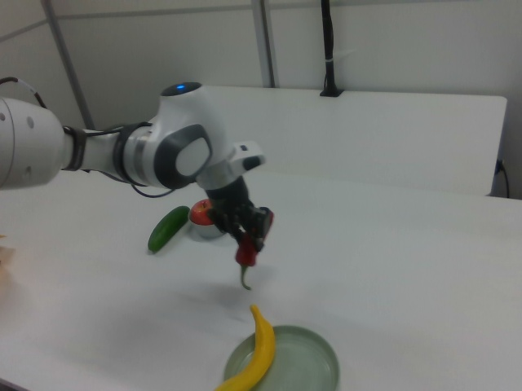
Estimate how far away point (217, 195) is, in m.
0.872
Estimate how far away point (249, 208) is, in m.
0.903
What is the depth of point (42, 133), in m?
0.576
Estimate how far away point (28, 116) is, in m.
0.569
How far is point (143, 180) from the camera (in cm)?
77.3
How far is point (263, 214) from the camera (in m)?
0.897
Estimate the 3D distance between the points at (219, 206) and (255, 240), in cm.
11.2
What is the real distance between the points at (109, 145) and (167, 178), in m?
0.123
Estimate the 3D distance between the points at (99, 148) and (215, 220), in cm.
28.0
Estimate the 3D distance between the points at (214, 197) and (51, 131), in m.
0.344
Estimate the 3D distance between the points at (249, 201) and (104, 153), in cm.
26.8
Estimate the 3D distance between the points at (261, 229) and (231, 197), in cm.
9.0
